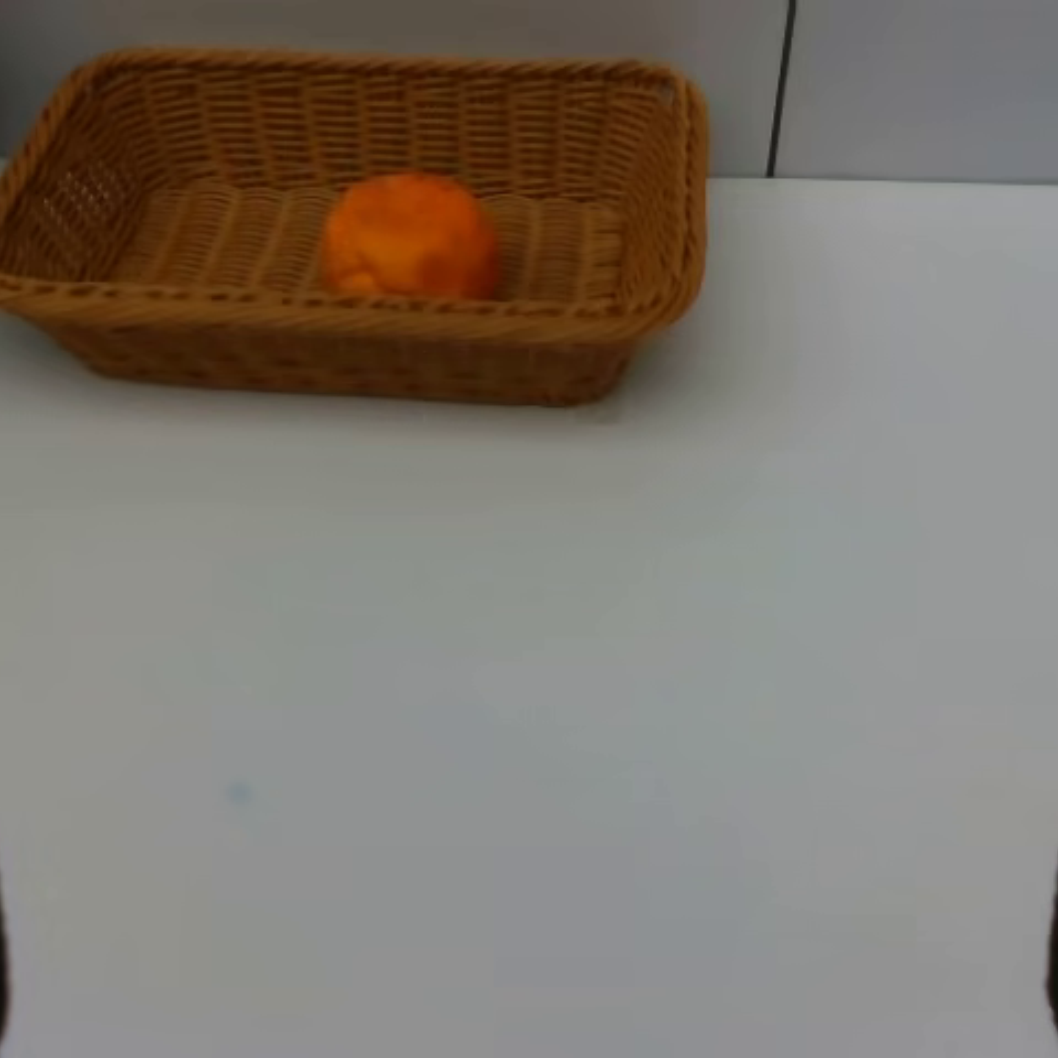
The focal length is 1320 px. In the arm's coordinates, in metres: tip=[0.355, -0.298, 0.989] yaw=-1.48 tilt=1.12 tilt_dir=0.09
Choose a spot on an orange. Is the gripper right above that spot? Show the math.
Orange: pixel (413, 236)
Going straight down, the gripper lands: below the image
Error right in the image ≈ -0.034 m
Error up in the image ≈ 0.388 m
Image right, in the arm's axes = (cos(yaw), sin(yaw)) = (cos(-1.48), sin(-1.48)) = (0.091, -0.996)
Image up, in the arm's axes = (-sin(yaw), cos(yaw)) = (0.996, 0.091)
Move = error right * image right + error up * image up = -0.034 * (0.091, -0.996) + 0.388 * (0.996, 0.091) = (0.383, 0.069) m
New position = tip + move = (0.355, -0.298) + (0.383, 0.069) = (0.738, -0.229) m
Length of the move = sqrt(0.383^2 + 0.069^2) = 0.389 m
Lined up (within 0.02 m)? 0.389 >= 0.02, so no
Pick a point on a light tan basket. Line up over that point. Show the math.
Light tan basket: pixel (318, 353)
Going straight down, the gripper lands: below the image
Error right in the image ≈ -0.074 m
Error up in the image ≈ 0.356 m
Image right, in the arm's axes = (cos(yaw), sin(yaw)) = (cos(-1.48), sin(-1.48)) = (0.091, -0.996)
Image up, in the arm's axes = (-sin(yaw), cos(yaw)) = (0.996, 0.091)
Move = error right * image right + error up * image up = -0.074 * (0.091, -0.996) + 0.356 * (0.996, 0.091) = (0.348, 0.106) m
New position = tip + move = (0.355, -0.298) + (0.348, 0.106) = (0.703, -0.192) m
Length of the move = sqrt(0.348^2 + 0.106^2) = 0.364 m
Already lined up (within 0.02 m)? 0.364 >= 0.02, so no
